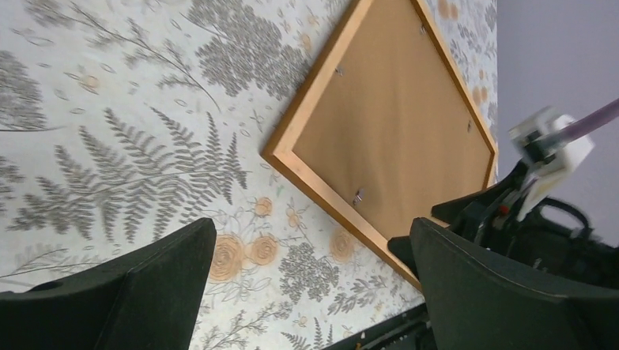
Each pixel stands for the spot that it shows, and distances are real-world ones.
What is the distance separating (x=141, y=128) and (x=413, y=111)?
34.9cm

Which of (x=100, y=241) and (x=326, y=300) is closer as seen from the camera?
(x=100, y=241)

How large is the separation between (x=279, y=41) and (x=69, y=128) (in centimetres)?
19.2

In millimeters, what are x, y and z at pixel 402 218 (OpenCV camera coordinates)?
(123, 57, 444)

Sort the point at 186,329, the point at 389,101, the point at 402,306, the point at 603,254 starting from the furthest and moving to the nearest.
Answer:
the point at 402,306, the point at 389,101, the point at 603,254, the point at 186,329

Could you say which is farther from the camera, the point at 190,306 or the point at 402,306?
the point at 402,306

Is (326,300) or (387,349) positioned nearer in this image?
(326,300)

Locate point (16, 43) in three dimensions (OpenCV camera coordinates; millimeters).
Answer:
(-168, -76, 200)

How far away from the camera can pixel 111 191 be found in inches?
9.07

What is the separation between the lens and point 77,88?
0.718ft

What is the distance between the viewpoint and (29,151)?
0.665ft

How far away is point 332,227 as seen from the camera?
14.61 inches

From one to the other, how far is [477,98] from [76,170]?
648 millimetres

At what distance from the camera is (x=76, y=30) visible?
21.9 cm

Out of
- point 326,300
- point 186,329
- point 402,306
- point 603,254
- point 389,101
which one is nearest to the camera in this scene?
point 186,329

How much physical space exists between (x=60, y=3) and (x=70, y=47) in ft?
0.09

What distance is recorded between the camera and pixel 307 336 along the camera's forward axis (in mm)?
344

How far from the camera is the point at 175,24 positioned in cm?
26.1

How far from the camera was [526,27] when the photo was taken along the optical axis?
2.395 feet

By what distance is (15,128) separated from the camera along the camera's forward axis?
0.20 m

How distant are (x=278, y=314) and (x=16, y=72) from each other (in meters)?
0.27

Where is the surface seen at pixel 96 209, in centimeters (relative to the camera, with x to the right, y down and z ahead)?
(-13.9, 2.3, 22.5)
